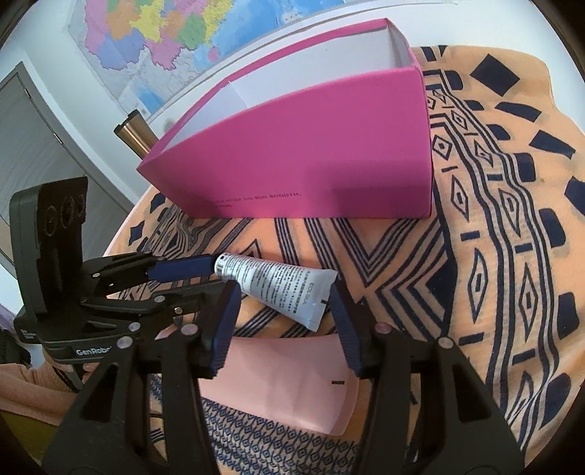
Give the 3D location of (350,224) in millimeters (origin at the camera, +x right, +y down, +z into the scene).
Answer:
(50, -4, 165)

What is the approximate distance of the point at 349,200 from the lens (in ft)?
0.49

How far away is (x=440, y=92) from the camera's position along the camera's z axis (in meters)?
0.21

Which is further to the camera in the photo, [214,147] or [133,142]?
[133,142]

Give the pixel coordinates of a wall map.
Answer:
(164, 40)

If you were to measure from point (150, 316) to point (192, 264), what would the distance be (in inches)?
2.88

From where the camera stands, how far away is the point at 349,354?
0.07 metres

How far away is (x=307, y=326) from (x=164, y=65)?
1.983ft

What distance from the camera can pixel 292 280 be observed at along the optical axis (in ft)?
0.43

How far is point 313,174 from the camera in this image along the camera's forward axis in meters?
0.14

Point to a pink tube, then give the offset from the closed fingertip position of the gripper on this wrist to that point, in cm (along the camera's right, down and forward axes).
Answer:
(286, 380), offset (0.0, 4.7, -2.6)

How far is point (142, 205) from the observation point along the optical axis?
1.517 feet

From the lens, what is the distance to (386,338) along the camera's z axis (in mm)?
67

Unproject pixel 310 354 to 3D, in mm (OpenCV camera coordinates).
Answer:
(15, 70, 112)

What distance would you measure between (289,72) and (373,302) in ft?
1.10

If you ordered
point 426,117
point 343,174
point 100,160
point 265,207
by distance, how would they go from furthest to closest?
point 100,160 > point 265,207 > point 343,174 > point 426,117

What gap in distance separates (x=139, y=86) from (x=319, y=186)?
2.192 feet

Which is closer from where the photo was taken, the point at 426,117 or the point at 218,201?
the point at 426,117

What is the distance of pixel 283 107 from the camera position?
104 mm
